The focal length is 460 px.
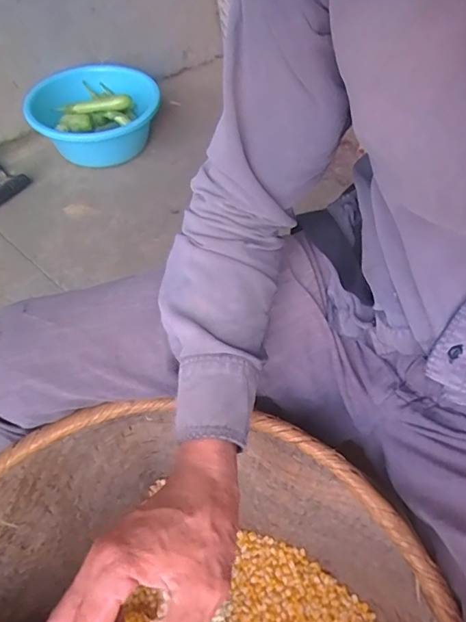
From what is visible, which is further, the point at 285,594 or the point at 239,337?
the point at 285,594

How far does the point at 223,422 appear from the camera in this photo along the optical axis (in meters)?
0.326

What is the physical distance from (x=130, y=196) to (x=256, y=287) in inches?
37.03

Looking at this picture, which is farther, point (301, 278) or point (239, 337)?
point (301, 278)

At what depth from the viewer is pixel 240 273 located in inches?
14.75

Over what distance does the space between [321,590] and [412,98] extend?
63.8 centimetres

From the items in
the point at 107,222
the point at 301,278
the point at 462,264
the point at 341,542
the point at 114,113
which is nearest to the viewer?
the point at 462,264

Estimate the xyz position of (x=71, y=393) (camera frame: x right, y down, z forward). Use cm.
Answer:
(-13.4, 6.9, 38.3)

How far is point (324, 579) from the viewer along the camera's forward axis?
0.646 m

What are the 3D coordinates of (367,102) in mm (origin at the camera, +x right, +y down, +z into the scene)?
(77, -119, 265)

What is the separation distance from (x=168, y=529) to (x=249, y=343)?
0.500 ft

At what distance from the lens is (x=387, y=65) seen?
0.239m

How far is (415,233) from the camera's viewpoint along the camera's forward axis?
34.3 cm

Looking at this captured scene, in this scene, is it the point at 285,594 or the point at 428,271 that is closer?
the point at 428,271

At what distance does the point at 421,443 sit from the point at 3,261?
3.246ft

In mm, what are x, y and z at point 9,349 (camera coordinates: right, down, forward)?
(-181, 31, 373)

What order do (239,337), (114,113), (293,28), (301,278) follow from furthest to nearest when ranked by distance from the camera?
(114,113), (301,278), (239,337), (293,28)

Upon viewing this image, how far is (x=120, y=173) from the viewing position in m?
1.312

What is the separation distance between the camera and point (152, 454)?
0.675m

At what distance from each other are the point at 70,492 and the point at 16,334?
0.969 feet

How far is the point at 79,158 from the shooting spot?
1245 mm

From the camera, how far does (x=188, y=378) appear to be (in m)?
0.354

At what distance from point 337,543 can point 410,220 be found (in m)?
0.449
